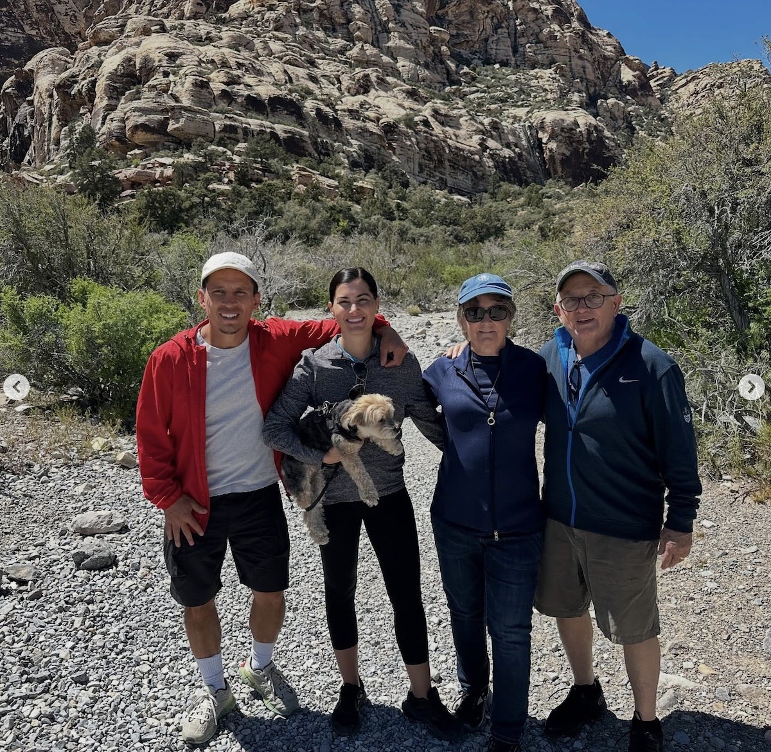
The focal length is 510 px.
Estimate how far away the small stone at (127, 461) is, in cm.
501.2
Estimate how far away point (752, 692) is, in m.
2.41
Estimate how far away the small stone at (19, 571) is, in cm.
325.2
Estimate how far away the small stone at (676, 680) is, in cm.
252.5
